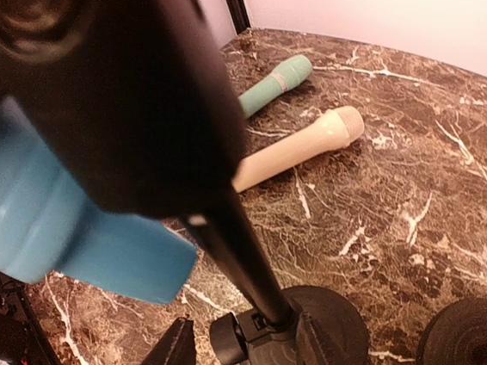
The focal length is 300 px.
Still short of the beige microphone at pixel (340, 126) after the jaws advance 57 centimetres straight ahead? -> No.
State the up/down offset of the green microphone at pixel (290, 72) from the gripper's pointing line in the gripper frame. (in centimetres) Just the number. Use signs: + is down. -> -5
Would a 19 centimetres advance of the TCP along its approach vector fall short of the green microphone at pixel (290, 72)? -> Yes.
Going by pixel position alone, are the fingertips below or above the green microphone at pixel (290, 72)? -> Below.
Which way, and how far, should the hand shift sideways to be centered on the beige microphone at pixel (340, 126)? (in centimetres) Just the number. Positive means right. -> +11
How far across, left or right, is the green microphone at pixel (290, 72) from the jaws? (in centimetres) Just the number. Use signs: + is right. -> +7
